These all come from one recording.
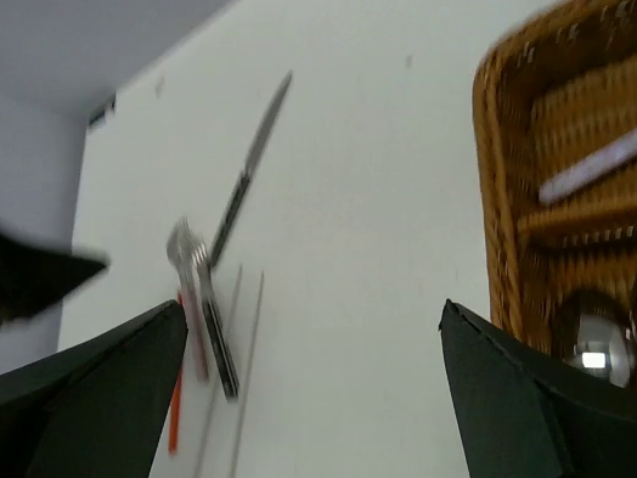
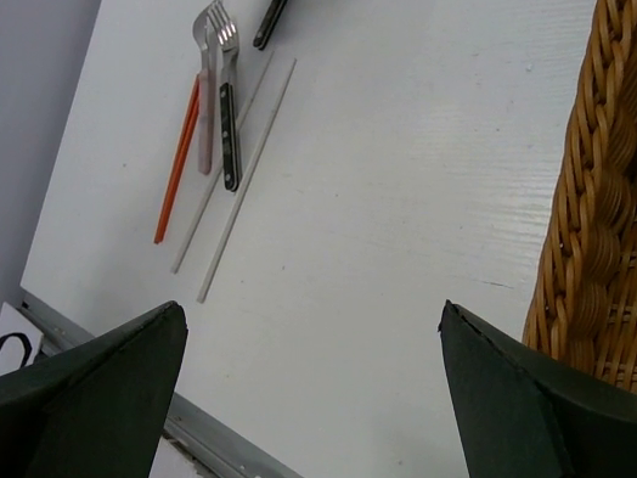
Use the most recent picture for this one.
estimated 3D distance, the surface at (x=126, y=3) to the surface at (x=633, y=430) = 82.9cm
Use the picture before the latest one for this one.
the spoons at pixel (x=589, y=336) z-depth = 26.4cm
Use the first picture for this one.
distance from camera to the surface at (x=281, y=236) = 48.4cm
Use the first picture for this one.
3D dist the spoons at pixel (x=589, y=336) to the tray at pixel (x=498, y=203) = 9.2cm
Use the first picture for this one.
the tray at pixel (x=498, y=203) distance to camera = 27.3cm
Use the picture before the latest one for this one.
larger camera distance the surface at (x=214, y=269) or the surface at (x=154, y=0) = the surface at (x=154, y=0)
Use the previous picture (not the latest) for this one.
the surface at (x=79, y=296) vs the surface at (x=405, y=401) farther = the surface at (x=79, y=296)
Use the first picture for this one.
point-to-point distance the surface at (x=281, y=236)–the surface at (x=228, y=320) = 11.3cm
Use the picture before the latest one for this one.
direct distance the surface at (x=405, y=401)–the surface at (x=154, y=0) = 60.3cm
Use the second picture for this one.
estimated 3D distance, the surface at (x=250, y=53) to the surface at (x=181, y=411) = 34.6cm
